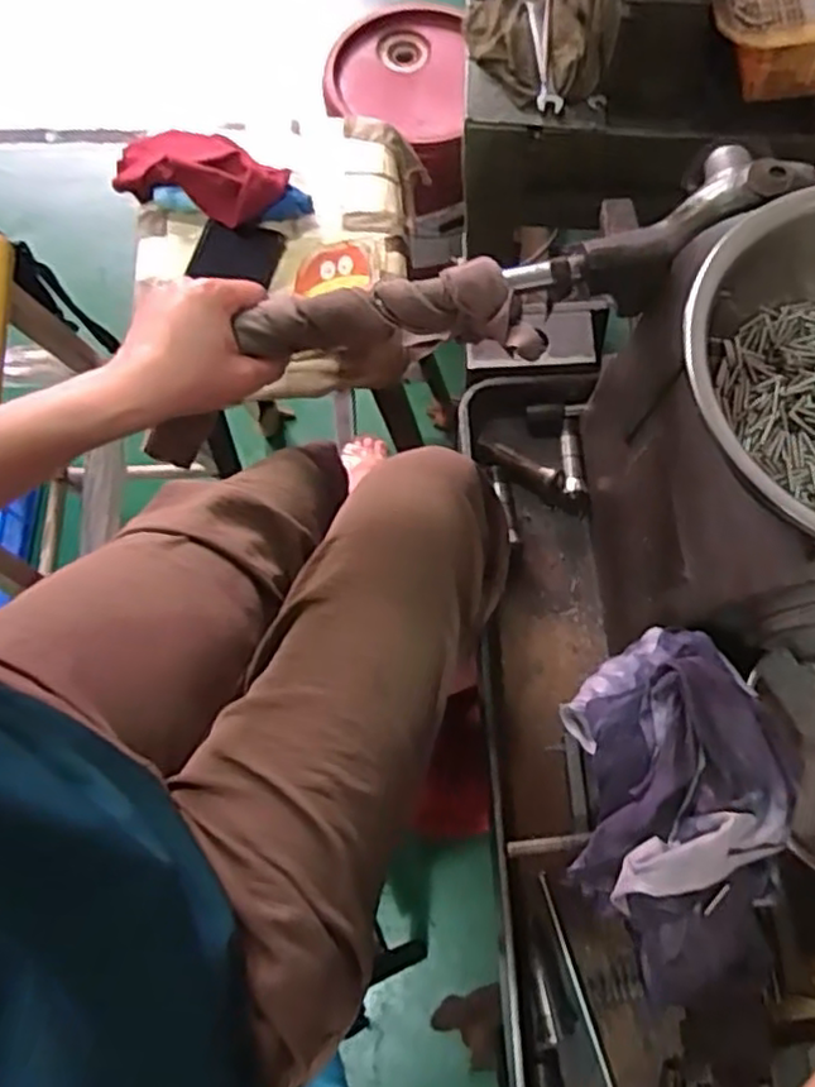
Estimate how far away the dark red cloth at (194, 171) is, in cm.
75.2
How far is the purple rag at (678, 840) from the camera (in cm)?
38.8
